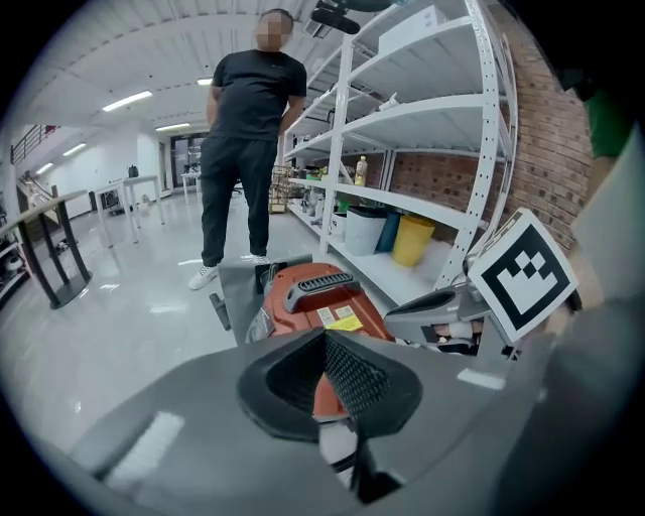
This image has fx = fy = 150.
Where in the image do you see a white container, and how far from the camera (in cm)?
Answer:
[364, 229], 86.7 centimeters
What's the depth to the yellow bin? Use a full sentence.
Answer:
The yellow bin sits 80.0 centimeters from the camera.
Compare the depth of the spot at [397, 257] and the spot at [423, 210]; which is closer to the camera? Use a full sentence.
Answer:
Depth-wise, of the spot at [397, 257] and the spot at [423, 210], the nearer is the spot at [423, 210].
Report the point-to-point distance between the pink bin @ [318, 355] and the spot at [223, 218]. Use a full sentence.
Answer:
I can't find the pink bin in this picture.
